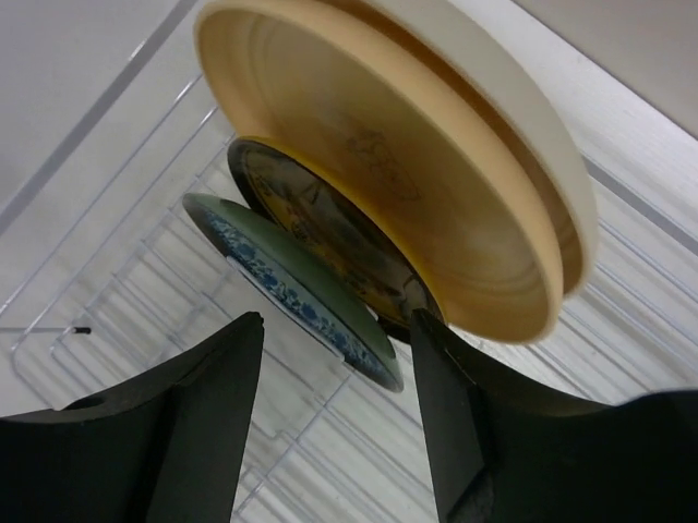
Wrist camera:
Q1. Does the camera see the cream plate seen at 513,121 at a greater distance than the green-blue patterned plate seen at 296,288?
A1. No

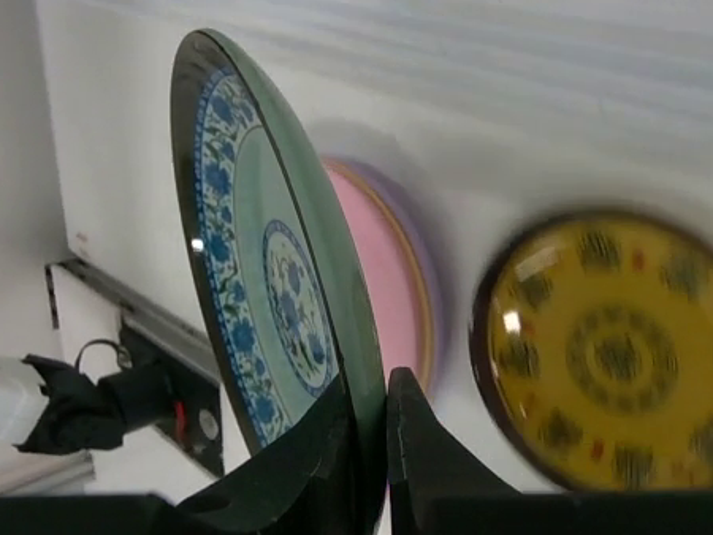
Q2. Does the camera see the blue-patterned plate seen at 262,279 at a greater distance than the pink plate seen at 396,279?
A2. No

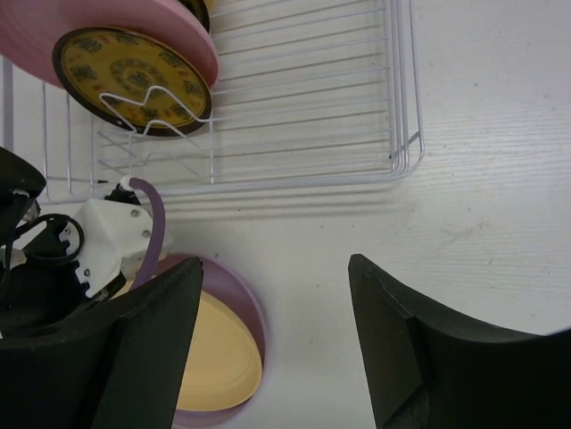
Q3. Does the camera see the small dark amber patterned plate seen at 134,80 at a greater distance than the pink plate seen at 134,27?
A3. Yes

